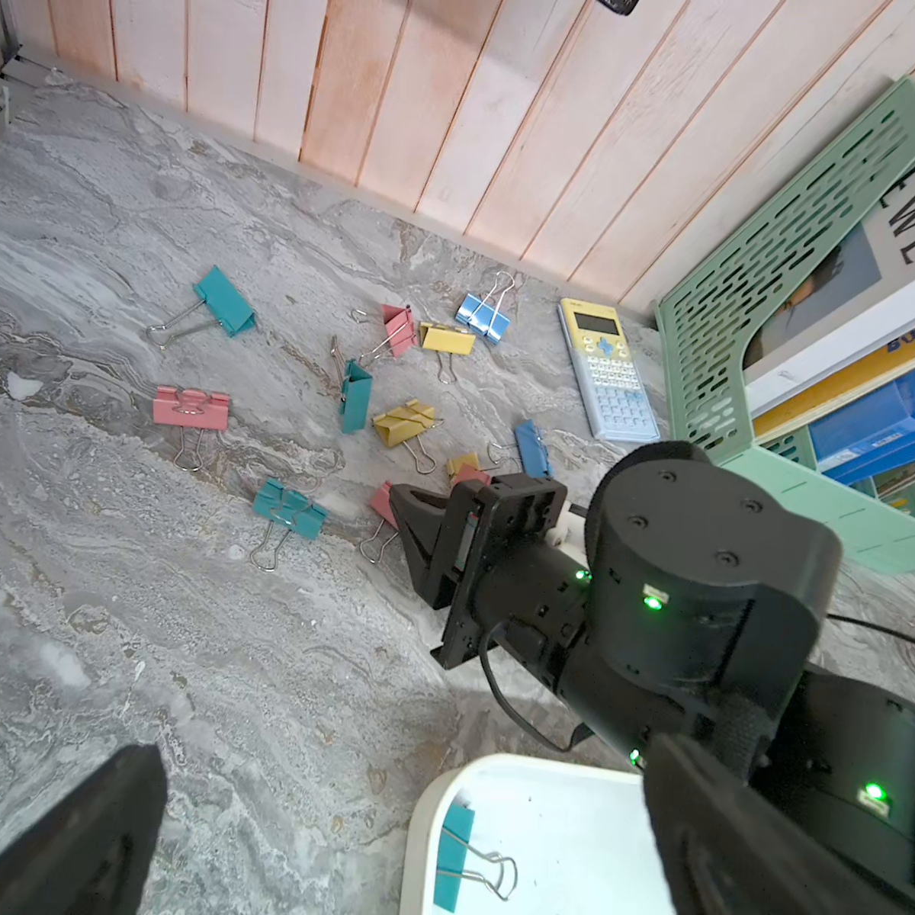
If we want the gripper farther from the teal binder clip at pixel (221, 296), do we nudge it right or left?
right

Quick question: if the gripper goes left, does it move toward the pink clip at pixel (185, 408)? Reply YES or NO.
YES

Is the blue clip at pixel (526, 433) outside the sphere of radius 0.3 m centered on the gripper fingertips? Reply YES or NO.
YES

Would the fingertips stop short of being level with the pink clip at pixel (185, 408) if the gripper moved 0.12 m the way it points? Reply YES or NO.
YES

